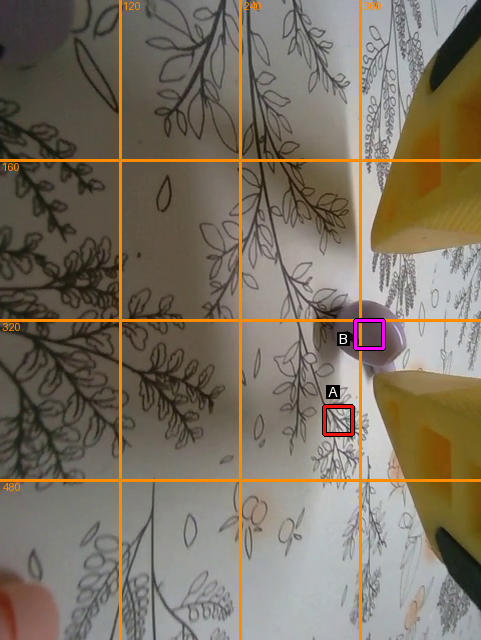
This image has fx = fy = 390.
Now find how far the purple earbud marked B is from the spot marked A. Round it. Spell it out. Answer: One inch
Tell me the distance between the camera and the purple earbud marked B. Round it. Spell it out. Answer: Three inches
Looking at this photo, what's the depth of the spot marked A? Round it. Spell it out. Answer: Four inches
